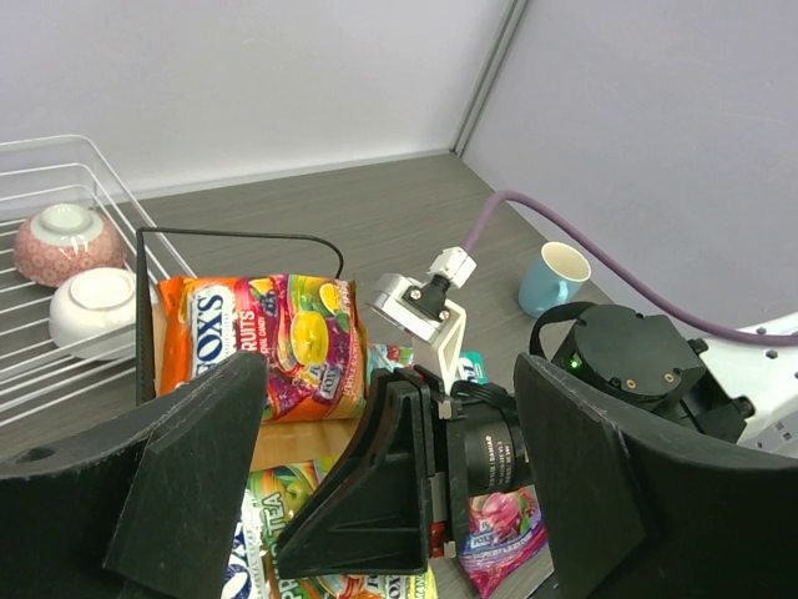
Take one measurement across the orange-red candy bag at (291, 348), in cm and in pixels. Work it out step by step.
True size: about 15.6 cm
Endpoints: (161, 348), (365, 348)
Size in the image = 365 - 161 = 204 px
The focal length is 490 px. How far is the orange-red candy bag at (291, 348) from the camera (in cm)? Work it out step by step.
Distance = focal length * true size / size in the image = 490 * 15.6 / 204 = 37.5 cm
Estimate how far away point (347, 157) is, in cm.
93.7
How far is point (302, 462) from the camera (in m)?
0.326
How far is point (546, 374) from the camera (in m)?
0.120
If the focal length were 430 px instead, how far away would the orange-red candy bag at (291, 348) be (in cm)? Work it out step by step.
Distance = focal length * true size / size in the image = 430 * 15.6 / 204 = 32.9 cm
